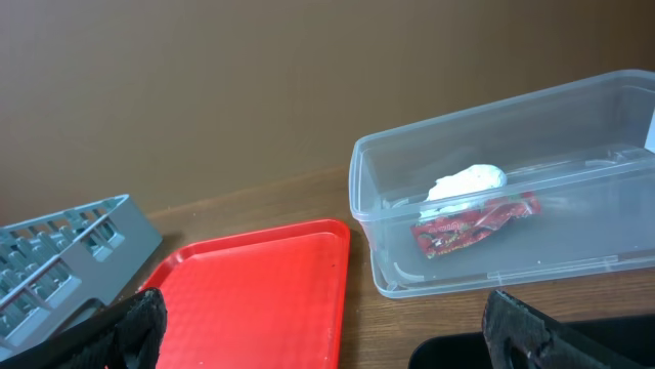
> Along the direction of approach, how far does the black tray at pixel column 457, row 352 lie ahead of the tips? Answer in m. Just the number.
0.090
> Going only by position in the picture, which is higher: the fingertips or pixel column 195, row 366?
The fingertips.
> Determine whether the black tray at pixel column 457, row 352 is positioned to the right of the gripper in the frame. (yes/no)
Yes.
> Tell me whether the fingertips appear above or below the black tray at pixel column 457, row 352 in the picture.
Above.
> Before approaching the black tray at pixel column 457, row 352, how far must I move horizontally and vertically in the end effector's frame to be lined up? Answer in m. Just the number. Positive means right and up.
[0.093, -0.132]
